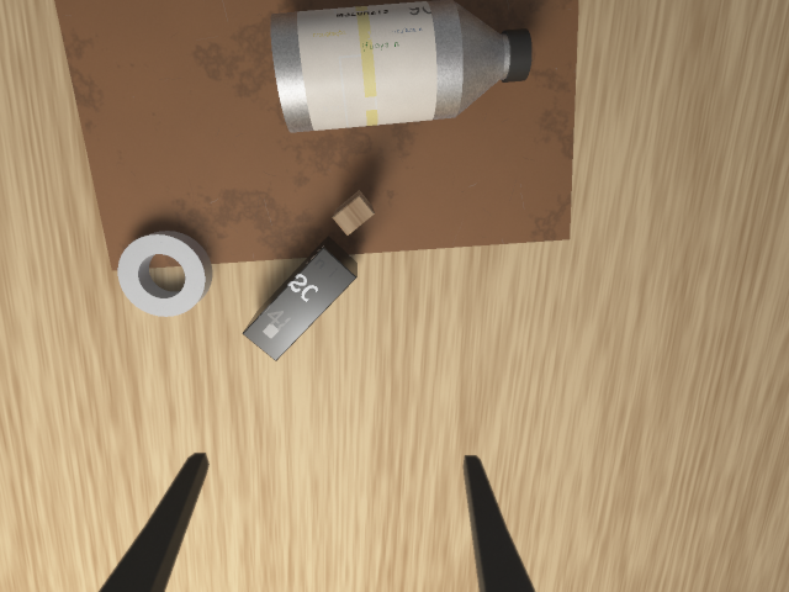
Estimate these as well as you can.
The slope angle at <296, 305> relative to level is 0 degrees.
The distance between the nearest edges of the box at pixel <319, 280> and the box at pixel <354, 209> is 1.6 centimetres.
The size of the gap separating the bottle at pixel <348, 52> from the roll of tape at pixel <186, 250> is 10.7 centimetres.
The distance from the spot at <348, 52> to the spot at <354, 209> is 8.8 centimetres.
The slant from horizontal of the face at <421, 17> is 36 degrees.
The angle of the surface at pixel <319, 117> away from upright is 33 degrees.
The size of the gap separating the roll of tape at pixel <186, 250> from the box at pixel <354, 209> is 10.0 centimetres.
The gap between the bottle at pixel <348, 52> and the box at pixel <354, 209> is 4.1 centimetres.
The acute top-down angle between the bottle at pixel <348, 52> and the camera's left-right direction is 5 degrees.
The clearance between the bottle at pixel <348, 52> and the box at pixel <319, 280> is 7.2 centimetres.
